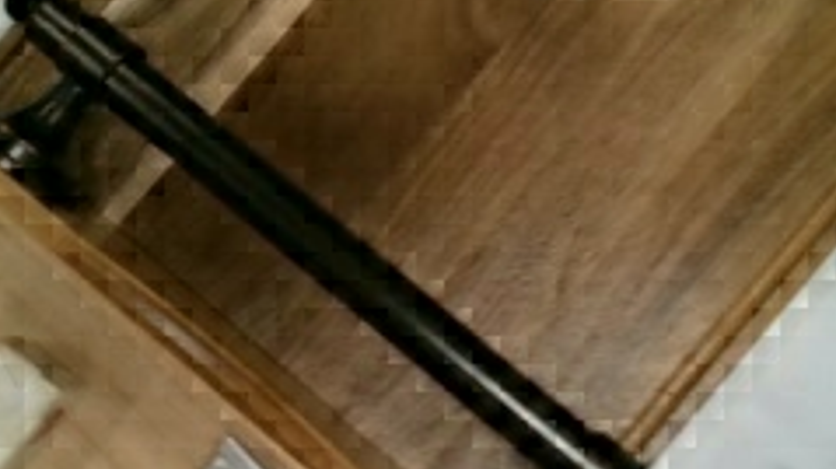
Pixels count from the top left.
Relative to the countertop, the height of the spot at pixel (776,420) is 0.0 cm.
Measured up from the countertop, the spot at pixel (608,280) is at 1.9 cm.
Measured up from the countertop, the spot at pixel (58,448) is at 2.8 cm.
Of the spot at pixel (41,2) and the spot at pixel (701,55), the spot at pixel (701,55) is lower.
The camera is 44.7 cm above the countertop.
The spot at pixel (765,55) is 2.0 cm above the countertop.
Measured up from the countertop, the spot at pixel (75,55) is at 9.1 cm.
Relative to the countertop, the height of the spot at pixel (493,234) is 1.5 cm.
